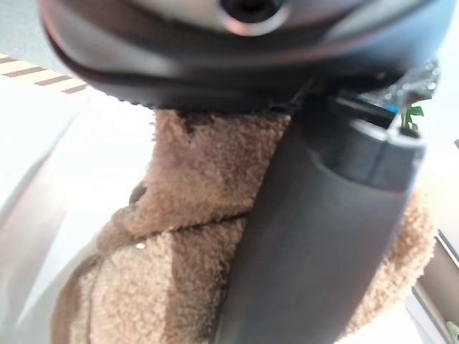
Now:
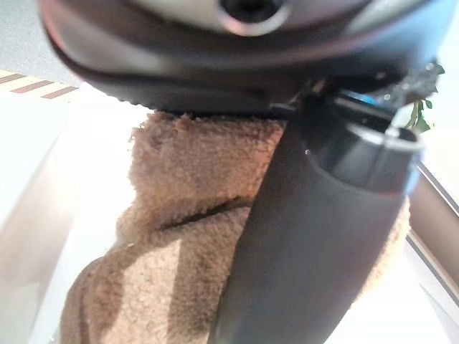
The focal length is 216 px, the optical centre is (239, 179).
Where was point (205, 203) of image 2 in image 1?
[219, 213]
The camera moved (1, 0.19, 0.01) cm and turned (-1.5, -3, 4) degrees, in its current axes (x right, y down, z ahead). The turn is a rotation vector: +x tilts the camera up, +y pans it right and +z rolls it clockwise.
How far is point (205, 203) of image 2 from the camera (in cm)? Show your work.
Same point in image 1: (219, 213)
Lens distortion: small
With the camera's turn undone = (219, 213) rotated by (1.5, 3, -4) degrees = (233, 208)
Parallax in x = 233 - 205 = 28 px
Pixels from centre = 233 - 239 = -6 px
Depth = (focal length * move right - pixels from centre * move ahead) / parallax = (216 * 1 - (-6) * 0.01) / 28 = (216 - (-0.06)) / 28 = 216.06 / 28 = 7.7 cm
